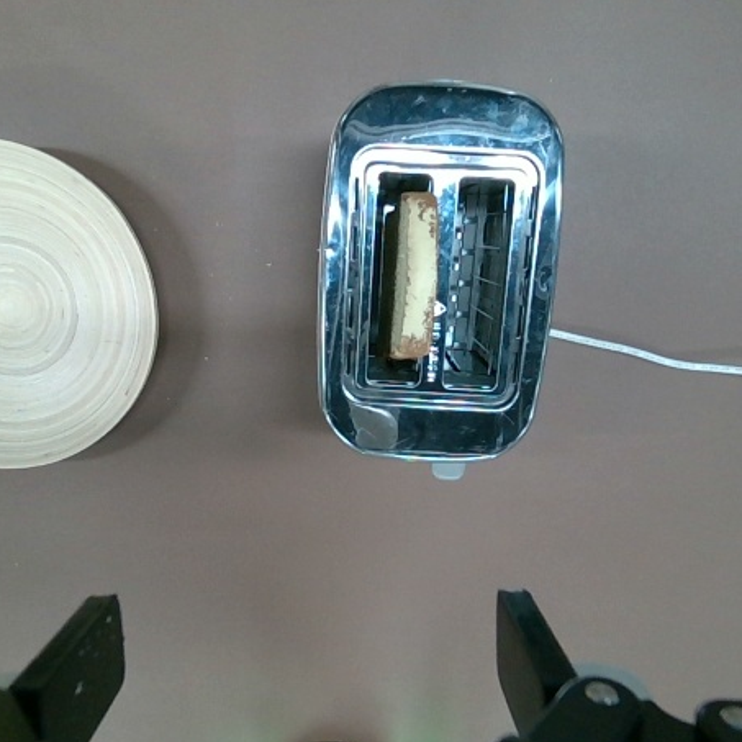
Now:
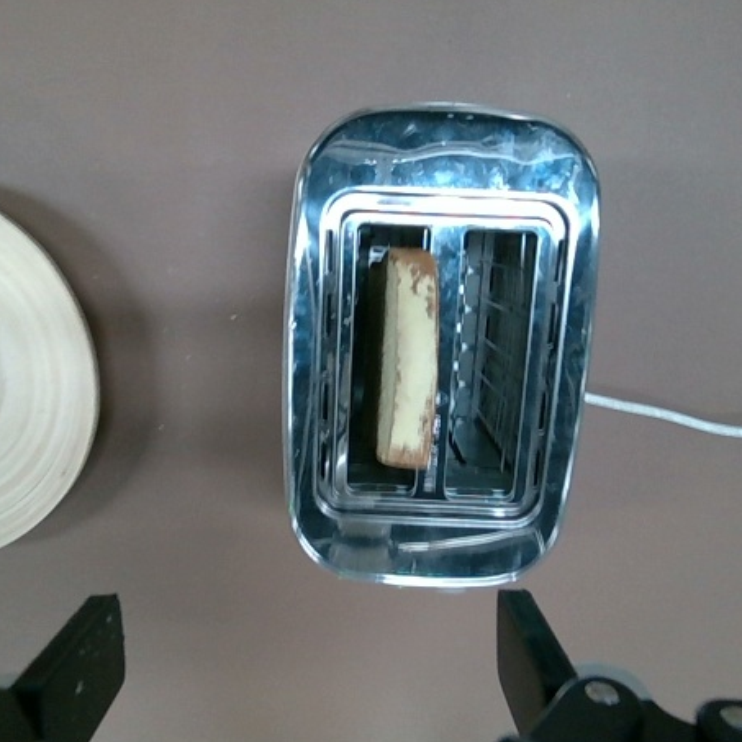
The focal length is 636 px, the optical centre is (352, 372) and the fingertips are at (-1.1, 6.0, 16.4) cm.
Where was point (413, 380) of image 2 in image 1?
[419, 284]
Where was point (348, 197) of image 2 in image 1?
[371, 152]
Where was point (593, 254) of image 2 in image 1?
[558, 197]
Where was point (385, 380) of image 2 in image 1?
[398, 290]
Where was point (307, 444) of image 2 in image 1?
[335, 345]
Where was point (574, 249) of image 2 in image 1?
[543, 193]
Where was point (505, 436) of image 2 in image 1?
[492, 351]
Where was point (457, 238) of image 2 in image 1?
[454, 184]
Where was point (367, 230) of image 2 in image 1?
[385, 180]
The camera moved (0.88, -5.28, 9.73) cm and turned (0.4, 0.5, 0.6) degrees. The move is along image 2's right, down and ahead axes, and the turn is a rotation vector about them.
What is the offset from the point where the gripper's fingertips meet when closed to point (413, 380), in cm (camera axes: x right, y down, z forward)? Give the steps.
Match in image 1: (419, 284)
Lens distortion: small
Without the rotation = (419, 284) rotated by (-0.4, -0.5, -0.6) degrees = (412, 288)
Disparity in y = 288 − 380 = -92 px
Pixels from centre = 288 − 372 = -84 px
Depth = (focal length × move down − pixels from centre × move ahead) ÷ disparity = (636 × (-5.28) − (-84) × 9.73) ÷ (-92) = (-3358.08 − (-817.32)) ÷ (-92) = -2540.76 ÷ (-92) = 27.6 cm
Right of the camera = (x − centre x) × depth ÷ focal length = (413 − 352) × 27.6 ÷ 636 = 2.6 cm
Down from the camera = (y − centre y) × depth ÷ focal length = (380 − 372) × 27.6 ÷ 636 = 0.3 cm
Offset = (right, down, depth) − fingertips = (2.6, 0.3, 27.6) − (-1.1, 6.0, 16.4) = (3.7, -5.7, 11.2) cm
Would closing now pinch that exact spot? no
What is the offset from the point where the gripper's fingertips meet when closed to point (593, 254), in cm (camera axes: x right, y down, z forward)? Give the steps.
Match in image 1: (558, 197)
Lens distortion: small
Without the rotation = (558, 197) rotated by (-0.4, -0.5, -0.6) degrees = (550, 200)
Disparity in y = 200 − 254 = -54 px
Pixels from centre = 200 − 372 = -172 px
Depth = (focal length × move down − pixels from centre × move ahead) ÷ disparity = (636 × (-5.28) − (-172) × 9.73) ÷ (-54) = (-3358.08 − (-1673.56)) ÷ (-54) = -1684.52 ÷ (-54) = 31.2 cm
Right of the camera = (x − centre x) × depth ÷ focal length = (593 − 352) × 31.2 ÷ 636 = 11.8 cm
Down from the camera = (y − centre y) × depth ÷ focal length = (254 − 372) × 31.2 ÷ 636 = -5.8 cm
Offset = (right, down, depth) − fingertips = (11.8, -5.8, 31.2) − (-1.1, 6.0, 16.4) = (12.9, -11.8, 14.8) cm
Would closing now pinch that exact spot? no
